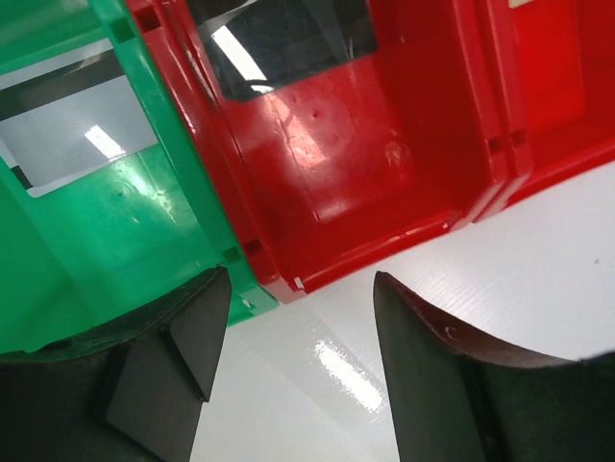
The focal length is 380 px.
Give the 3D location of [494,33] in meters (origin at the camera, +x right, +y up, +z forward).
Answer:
(0.072, 0.077, 0.144)

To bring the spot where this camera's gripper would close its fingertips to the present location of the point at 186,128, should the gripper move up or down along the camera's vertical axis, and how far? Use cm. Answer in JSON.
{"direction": "up", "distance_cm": 5.4}

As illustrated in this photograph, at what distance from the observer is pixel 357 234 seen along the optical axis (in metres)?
0.21

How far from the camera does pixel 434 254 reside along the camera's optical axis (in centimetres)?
26.2

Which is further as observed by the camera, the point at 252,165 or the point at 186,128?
the point at 252,165

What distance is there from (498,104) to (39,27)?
0.21m

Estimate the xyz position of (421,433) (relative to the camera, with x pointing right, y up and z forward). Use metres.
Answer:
(0.025, -0.044, 0.081)

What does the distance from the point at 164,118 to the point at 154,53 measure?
21mm

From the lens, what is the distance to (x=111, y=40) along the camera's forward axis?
0.12 metres

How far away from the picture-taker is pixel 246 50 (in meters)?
0.20

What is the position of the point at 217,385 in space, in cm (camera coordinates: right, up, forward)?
(-6.5, -11.1, 27.0)

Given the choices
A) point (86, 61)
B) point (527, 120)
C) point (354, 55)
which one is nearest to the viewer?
point (527, 120)

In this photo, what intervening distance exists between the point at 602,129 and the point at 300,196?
189 mm

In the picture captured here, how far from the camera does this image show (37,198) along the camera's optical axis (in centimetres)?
20.1

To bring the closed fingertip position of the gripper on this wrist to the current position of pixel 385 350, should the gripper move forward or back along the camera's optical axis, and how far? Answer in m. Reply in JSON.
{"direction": "back", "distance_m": 0.030}

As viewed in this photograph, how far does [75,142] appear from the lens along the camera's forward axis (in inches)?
7.67

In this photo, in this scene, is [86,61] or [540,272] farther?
[540,272]

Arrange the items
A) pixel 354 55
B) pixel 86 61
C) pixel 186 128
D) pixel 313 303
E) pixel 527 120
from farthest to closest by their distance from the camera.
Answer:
1. pixel 313 303
2. pixel 354 55
3. pixel 86 61
4. pixel 527 120
5. pixel 186 128

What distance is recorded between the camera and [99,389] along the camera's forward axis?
0.198 feet

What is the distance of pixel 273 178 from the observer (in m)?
0.22

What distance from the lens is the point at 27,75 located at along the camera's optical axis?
0.18m

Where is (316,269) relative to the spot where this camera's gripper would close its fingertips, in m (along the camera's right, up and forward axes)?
(0.009, -0.003, 0.048)

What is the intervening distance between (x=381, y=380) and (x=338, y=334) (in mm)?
58

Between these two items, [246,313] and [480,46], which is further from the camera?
[246,313]

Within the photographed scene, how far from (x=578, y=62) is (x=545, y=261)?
135 millimetres

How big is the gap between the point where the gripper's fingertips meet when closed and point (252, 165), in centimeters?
9.2

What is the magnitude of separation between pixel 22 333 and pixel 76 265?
0.165ft
